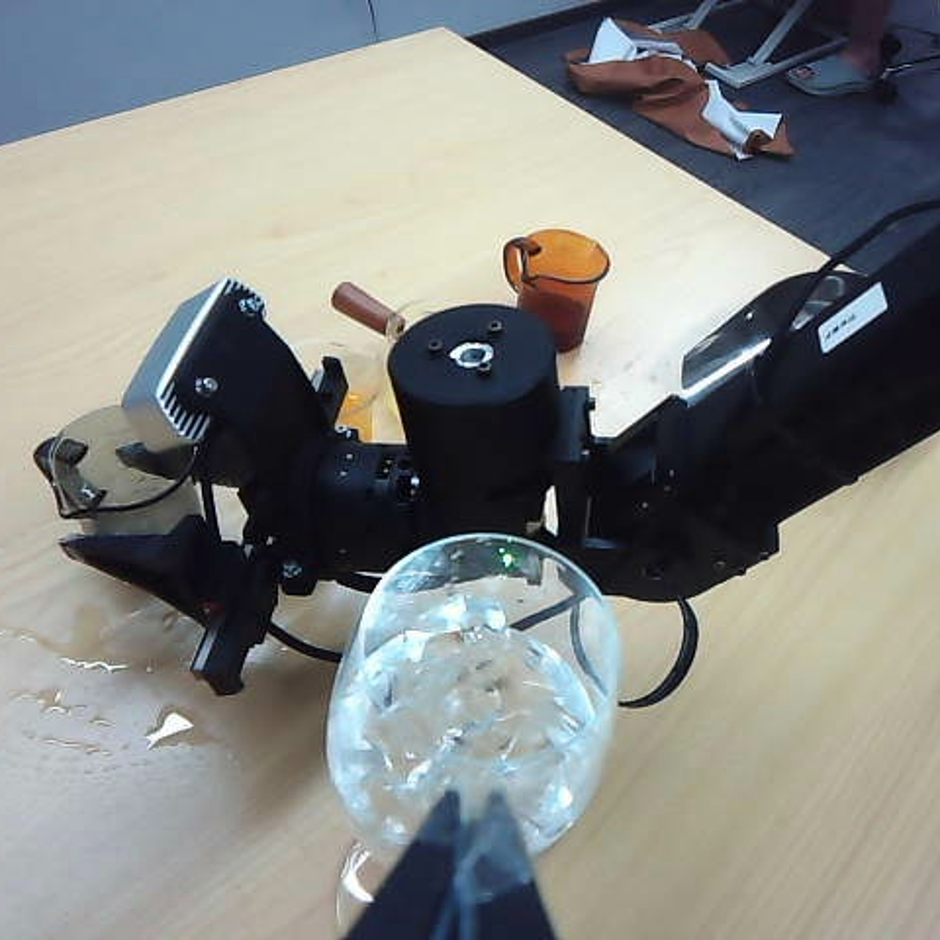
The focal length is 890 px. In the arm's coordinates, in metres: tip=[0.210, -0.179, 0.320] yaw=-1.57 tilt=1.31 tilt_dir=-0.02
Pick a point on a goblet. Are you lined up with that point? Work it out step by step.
Goblet: pixel (476, 686)
Where the gripper would land, going straight down: below the image
Error right in the image ≈ -0.003 m
Error up in the image ≈ 0.088 m
Image right, in the arm's axes = (cos(yaw), sin(yaw)) = (cos(-1.57), sin(-1.57)) = (0.001, -1.000)
Image up, in the arm's axes = (-sin(yaw), cos(yaw)) = (1.000, 0.001)
Move = error right · image right + error up · image up = -0.003 · (0.001, -1.000) + 0.088 · (1.000, 0.001) = (0.088, 0.003) m
Goal = tip + move = (0.210, -0.179) + (0.088, 0.003) = (0.298, -0.176) m
Length of the move = √(0.088² + 0.003²) = 0.088 m
Lined up (within 0.02 m)? 0.088 ≥ 0.02, so no
